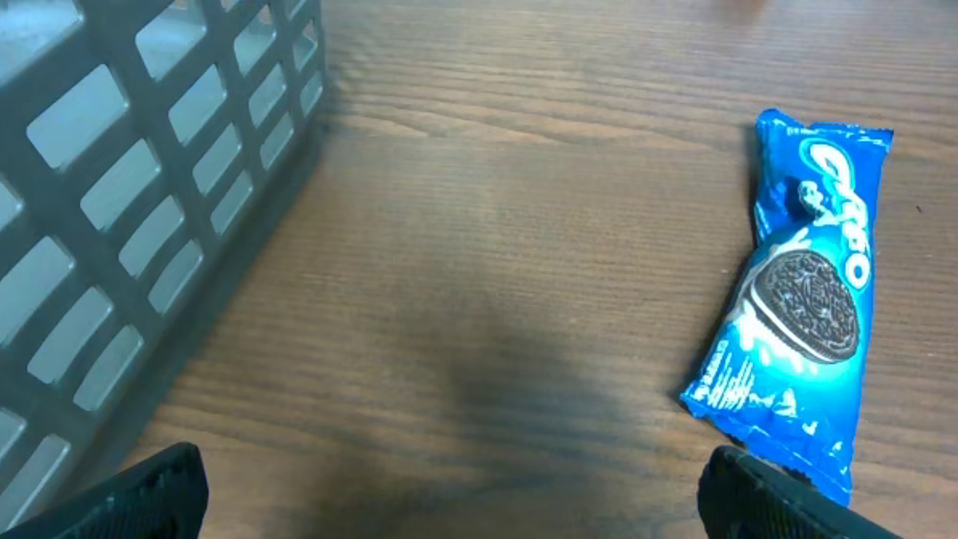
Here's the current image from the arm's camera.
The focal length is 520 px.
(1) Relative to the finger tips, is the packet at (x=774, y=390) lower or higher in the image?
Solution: higher
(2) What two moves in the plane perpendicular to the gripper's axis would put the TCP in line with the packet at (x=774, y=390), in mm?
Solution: 118 millimeters to the right, 42 millimeters down
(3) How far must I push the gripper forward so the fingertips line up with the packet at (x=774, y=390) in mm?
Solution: about 80 millimeters
